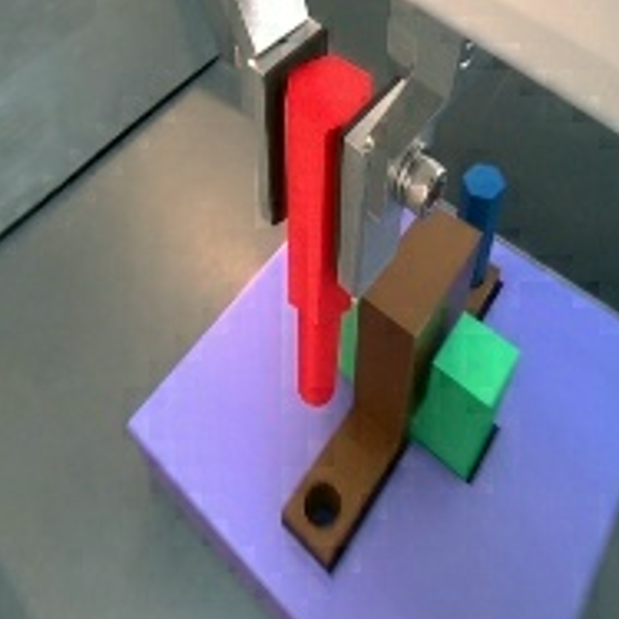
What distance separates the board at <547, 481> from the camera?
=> ~27.1cm
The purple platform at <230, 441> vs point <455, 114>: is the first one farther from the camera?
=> No
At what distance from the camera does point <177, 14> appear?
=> ~54.2cm
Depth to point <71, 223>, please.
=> ~45.1cm
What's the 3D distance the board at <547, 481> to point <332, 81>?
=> ~21.5cm
